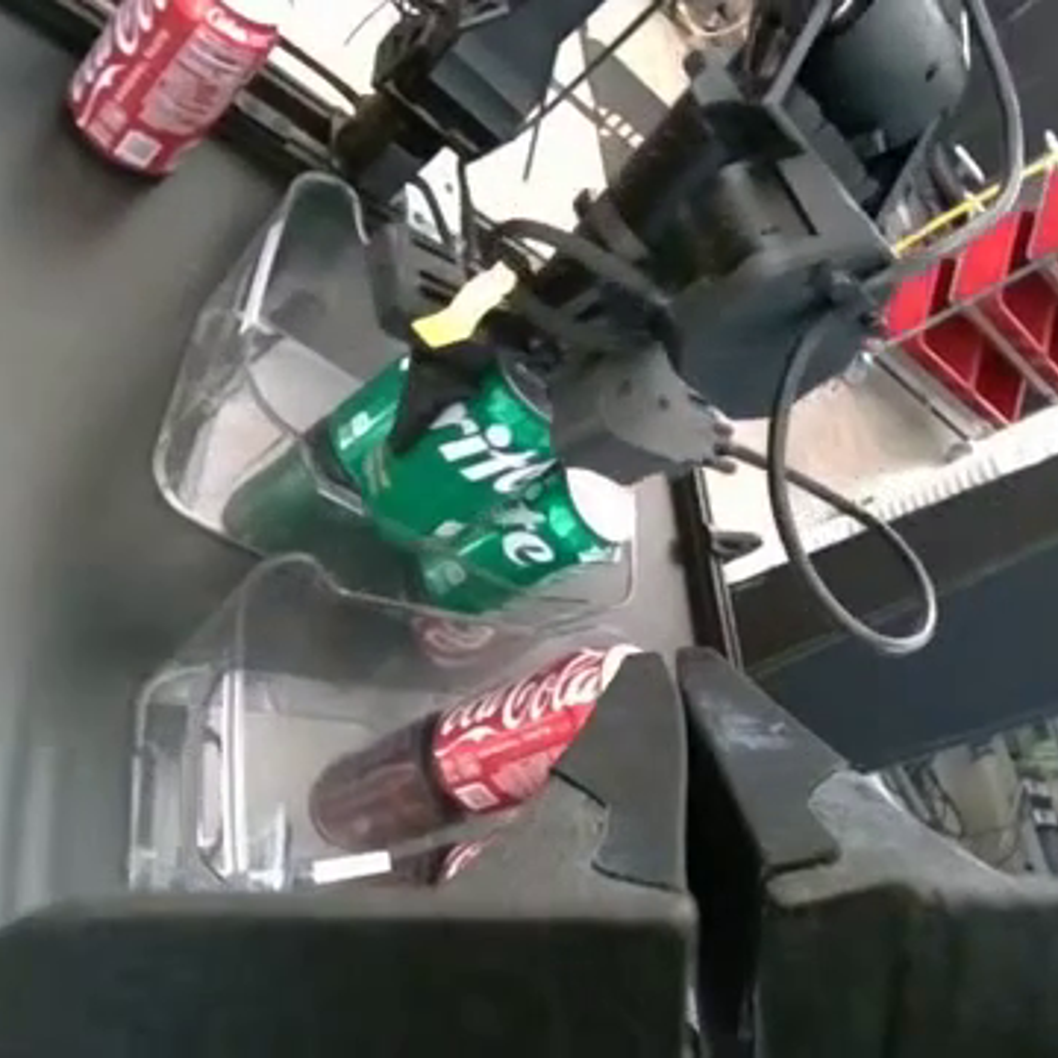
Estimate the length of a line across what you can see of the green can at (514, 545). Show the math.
True size ≈ 12.6 cm
Opposite edges: (423, 586), (630, 495)
Size in pixels = √((630 - 423)² + (586 - 495)²) = 226 px
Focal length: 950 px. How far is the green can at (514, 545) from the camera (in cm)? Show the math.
Depth = focal length × true size / size in pixels = 950 × 12.6 / 226 = 53.0 cm
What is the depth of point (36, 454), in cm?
42.4
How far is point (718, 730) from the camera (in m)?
0.082
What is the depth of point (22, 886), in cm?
35.0
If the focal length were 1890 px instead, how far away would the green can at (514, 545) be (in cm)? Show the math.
Depth = focal length × true size / size in pixels = 1890 × 12.6 / 226 = 105.4 cm
